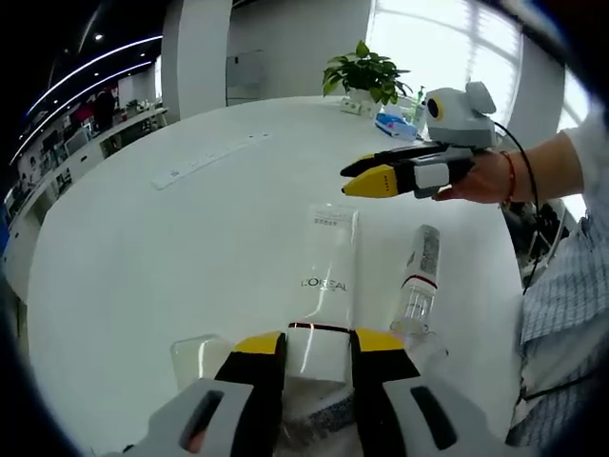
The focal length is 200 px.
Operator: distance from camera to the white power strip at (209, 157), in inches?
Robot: 12.9 in.
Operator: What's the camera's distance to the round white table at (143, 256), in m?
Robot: 0.164 m.
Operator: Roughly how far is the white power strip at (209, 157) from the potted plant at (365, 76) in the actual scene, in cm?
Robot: 73.5 cm.
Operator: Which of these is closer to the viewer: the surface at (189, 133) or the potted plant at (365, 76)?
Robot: The surface at (189, 133).
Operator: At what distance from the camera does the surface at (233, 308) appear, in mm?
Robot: 146 mm.
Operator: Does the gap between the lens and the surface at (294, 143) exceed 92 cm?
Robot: No.
